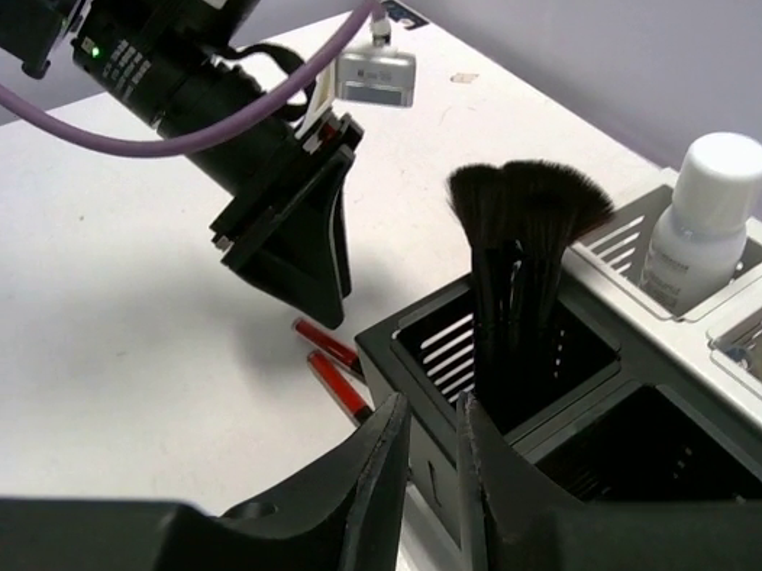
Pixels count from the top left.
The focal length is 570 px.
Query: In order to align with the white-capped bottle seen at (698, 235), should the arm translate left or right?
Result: right
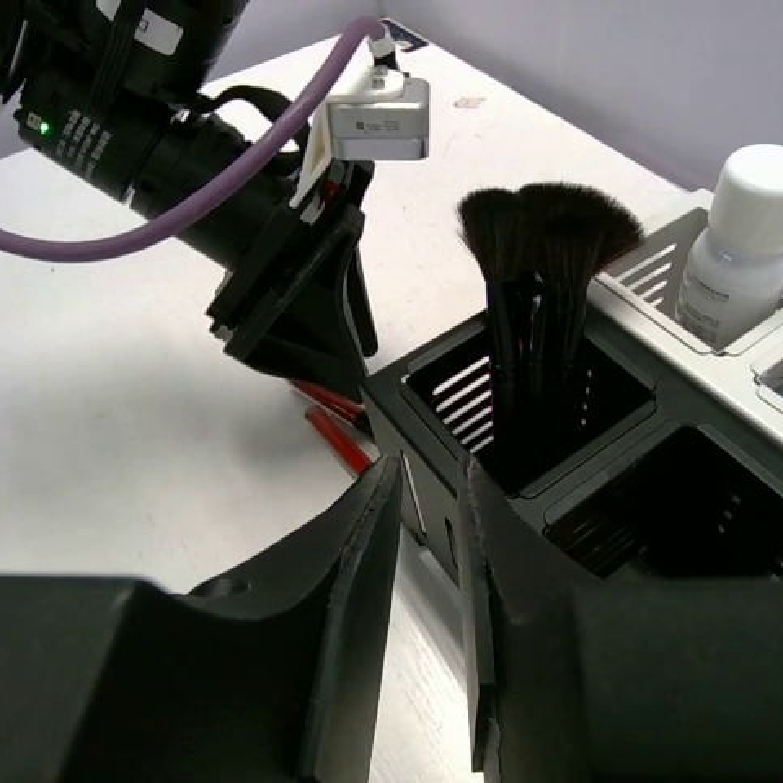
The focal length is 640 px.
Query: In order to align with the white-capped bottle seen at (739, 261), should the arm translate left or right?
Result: right
